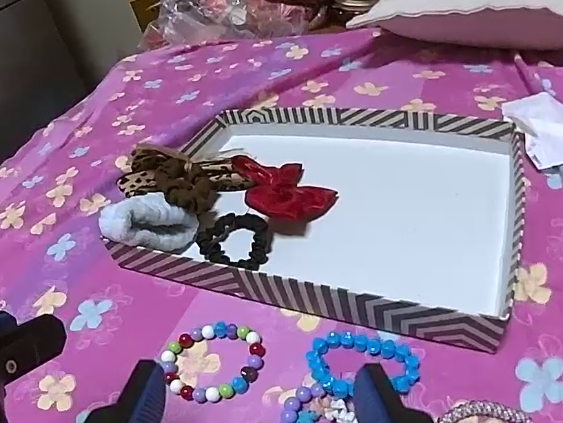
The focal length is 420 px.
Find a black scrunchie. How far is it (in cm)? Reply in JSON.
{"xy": [226, 223], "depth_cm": 36.5}
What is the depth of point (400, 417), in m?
0.091
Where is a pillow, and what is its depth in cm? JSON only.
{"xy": [455, 9], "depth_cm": 43.9}
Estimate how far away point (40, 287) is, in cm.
40.1
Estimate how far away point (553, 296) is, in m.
0.236
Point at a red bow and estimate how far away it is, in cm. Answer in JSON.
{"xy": [275, 196], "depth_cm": 34.3}
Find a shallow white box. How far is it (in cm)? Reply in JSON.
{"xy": [413, 252], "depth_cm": 30.0}
